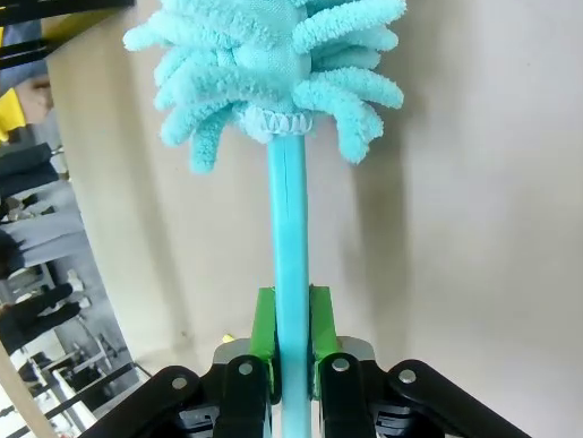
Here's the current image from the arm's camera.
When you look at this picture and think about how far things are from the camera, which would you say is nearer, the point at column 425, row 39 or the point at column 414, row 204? The nearer one is the point at column 425, row 39.
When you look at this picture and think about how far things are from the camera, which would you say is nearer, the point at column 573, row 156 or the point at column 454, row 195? The nearer one is the point at column 573, row 156.
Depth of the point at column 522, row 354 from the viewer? Around 14.6cm.
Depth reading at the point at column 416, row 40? Roughly 12.8cm.
